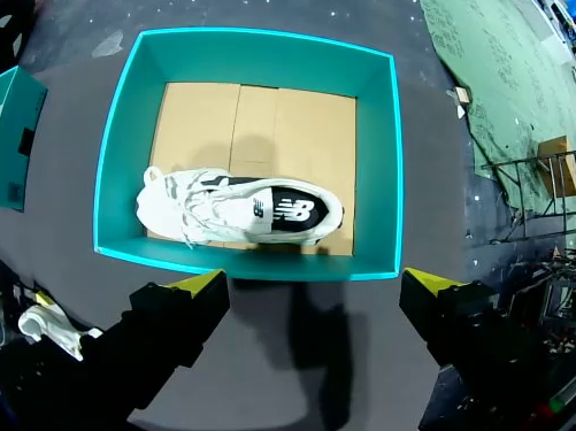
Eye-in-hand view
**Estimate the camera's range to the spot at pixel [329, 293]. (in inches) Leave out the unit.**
15.7

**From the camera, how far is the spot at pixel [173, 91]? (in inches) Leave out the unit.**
14.2

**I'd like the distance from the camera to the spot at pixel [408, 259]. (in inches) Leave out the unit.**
16.4

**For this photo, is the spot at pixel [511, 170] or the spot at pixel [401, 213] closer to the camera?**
spot at pixel [401, 213]

